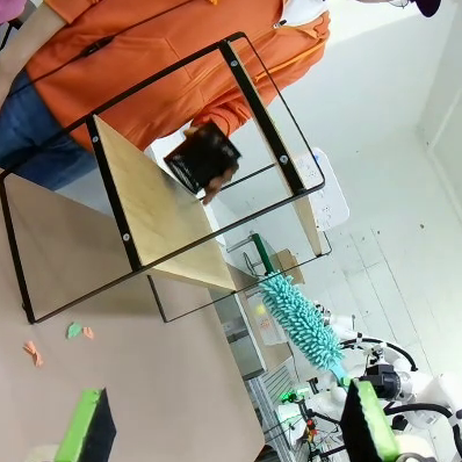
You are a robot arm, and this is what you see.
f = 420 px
The actual length of the teal fluffy duster at column 286, row 303 is close to twelve inches.
Edge to edge, the teal fluffy duster at column 286, row 303 spans four inches.
The depth of the teal fluffy duster at column 286, row 303 is forty inches.
